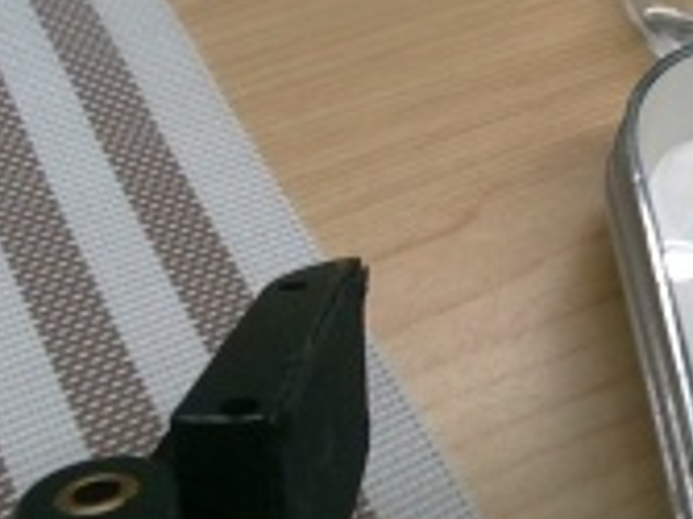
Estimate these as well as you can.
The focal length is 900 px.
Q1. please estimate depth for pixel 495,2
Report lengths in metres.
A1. Approx. 0.211m

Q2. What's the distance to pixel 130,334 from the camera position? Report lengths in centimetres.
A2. Approx. 15.9cm

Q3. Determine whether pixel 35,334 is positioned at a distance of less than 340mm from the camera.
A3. Yes

